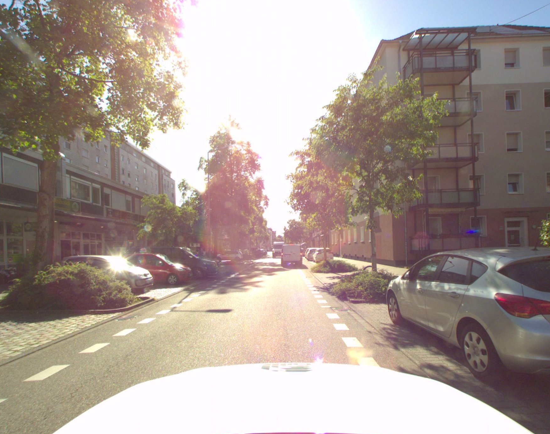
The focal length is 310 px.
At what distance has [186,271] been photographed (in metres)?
15.1

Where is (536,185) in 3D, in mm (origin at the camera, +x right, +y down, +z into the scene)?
(17610, -2061, 20505)

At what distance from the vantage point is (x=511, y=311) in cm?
298

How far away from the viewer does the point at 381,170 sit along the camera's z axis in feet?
29.2

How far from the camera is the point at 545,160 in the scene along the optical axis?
20.6 meters

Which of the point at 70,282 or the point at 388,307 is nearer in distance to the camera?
the point at 388,307

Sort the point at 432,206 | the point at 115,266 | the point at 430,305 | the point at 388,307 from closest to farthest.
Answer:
the point at 430,305 → the point at 388,307 → the point at 115,266 → the point at 432,206

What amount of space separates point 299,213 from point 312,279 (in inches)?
197

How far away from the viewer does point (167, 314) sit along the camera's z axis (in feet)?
25.0

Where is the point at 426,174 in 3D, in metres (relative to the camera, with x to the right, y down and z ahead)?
(9.28, -2.51, 18.83)

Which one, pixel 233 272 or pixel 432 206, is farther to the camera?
pixel 233 272

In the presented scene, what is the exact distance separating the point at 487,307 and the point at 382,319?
11.0 feet

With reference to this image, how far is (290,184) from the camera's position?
68.4 ft

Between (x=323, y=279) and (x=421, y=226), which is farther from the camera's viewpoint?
(x=421, y=226)

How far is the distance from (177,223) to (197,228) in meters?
11.3

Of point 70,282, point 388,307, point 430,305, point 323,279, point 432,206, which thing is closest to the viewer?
point 430,305

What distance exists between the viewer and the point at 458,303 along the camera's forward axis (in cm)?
371

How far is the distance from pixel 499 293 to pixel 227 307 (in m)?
6.23

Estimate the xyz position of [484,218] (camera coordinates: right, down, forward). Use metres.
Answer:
(14.30, 0.14, 20.68)

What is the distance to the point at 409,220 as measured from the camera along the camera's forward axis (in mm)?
20119

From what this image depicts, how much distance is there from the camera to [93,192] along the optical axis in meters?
24.0

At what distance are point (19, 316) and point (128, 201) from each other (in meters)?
22.3

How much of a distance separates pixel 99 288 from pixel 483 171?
23059 millimetres
